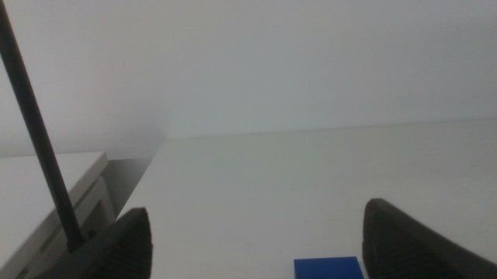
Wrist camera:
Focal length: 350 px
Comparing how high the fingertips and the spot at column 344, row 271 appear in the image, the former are higher.
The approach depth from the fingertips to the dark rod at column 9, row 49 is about 271 mm.
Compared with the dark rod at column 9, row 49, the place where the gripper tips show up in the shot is lower.
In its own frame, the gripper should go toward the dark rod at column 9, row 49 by 246 mm to the left and 24 mm up.
